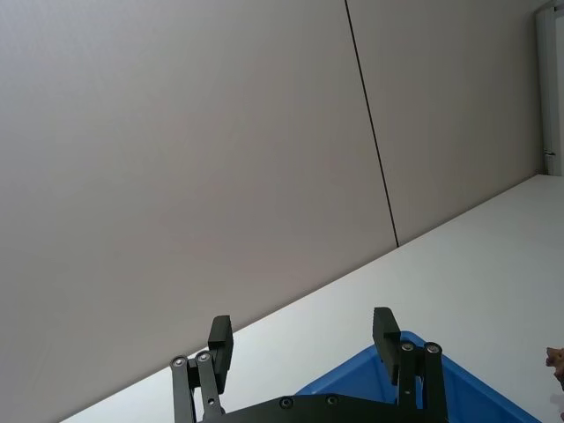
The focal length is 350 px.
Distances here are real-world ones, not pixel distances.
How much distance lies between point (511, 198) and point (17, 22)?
2.896 feet

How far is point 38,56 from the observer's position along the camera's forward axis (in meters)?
0.40

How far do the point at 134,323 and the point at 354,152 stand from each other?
433 mm

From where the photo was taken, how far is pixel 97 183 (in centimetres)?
44.7

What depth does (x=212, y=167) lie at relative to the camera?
0.50 m

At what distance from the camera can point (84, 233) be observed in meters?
0.45

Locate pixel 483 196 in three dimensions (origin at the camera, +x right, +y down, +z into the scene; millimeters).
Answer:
(434, -22, 749)

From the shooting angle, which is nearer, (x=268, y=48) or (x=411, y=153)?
(x=268, y=48)

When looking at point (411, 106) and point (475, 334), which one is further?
point (411, 106)

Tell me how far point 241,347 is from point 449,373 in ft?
1.03

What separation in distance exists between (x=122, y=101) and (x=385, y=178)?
1.447ft

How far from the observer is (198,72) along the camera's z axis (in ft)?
1.56

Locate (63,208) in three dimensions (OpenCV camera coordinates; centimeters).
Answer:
(-27.7, 0.3, 43.5)

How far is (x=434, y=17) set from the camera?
0.61m

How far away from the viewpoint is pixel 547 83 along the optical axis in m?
0.72

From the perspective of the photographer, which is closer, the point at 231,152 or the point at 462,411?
the point at 462,411

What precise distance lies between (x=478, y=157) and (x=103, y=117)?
696 mm

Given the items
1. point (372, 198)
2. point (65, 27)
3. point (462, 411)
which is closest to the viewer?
point (462, 411)

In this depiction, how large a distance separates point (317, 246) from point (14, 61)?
0.48m

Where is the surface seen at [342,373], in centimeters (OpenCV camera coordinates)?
(5.9, 16.8, 34.7)

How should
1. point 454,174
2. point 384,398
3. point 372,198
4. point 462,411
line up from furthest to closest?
point 454,174 > point 372,198 > point 384,398 > point 462,411

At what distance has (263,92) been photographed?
51.4 centimetres

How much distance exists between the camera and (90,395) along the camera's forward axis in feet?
1.58
